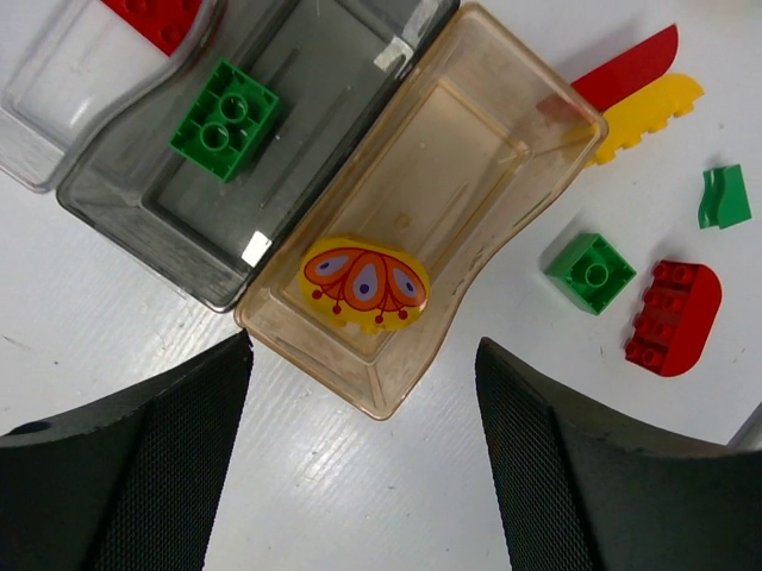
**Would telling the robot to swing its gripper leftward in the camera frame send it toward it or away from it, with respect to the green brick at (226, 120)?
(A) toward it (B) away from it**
A

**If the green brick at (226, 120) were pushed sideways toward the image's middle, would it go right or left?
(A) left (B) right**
B

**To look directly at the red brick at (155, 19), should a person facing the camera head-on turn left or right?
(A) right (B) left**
A

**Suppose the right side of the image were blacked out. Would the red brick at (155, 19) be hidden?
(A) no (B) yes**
A

